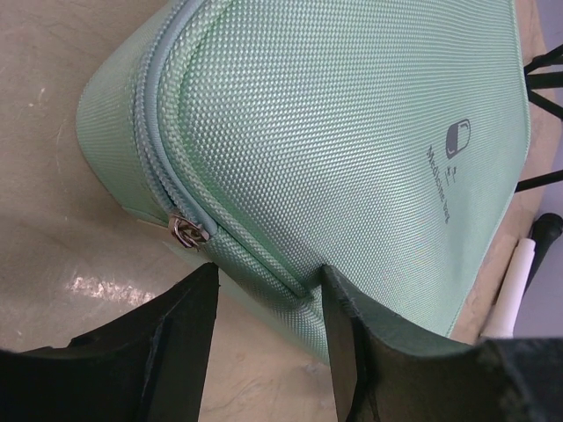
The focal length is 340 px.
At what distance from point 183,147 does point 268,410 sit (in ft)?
0.797

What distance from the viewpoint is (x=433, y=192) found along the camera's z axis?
0.170 meters

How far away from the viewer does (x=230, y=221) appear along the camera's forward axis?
0.361ft

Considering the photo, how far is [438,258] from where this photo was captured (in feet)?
0.615

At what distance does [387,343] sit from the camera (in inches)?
2.56

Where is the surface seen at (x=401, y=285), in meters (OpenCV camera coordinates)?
(0.057, 0.035, 0.170)

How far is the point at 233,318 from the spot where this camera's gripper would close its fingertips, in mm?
96

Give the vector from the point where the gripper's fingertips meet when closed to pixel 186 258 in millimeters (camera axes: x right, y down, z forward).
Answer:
(-49, 1, 44)

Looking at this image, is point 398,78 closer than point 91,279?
Yes

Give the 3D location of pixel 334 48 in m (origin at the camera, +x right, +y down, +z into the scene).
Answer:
(0.016, -0.057, 0.117)

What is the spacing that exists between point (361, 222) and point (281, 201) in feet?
0.137

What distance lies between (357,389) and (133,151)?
87 mm

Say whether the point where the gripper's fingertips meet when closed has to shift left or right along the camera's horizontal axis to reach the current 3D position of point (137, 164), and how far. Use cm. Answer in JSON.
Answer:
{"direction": "left", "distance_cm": 3.6}

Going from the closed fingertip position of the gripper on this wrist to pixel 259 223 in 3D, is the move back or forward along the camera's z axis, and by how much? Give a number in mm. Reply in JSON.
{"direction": "back", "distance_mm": 34}

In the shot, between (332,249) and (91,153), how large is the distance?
10.7cm

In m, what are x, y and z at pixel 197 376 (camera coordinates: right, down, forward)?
(-0.029, 0.052, 0.109)

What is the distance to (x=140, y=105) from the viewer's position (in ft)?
0.302

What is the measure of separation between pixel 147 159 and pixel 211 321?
66 mm

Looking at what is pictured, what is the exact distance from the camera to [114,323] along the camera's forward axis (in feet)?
0.277

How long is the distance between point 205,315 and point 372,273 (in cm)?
7.6

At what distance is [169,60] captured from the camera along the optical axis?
0.300 ft

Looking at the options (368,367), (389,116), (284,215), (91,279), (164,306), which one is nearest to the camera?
(368,367)

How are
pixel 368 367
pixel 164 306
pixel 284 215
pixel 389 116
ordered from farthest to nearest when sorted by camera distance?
pixel 389 116 → pixel 284 215 → pixel 164 306 → pixel 368 367

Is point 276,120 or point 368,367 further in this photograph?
point 276,120

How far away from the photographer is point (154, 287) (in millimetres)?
188

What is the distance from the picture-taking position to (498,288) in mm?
616
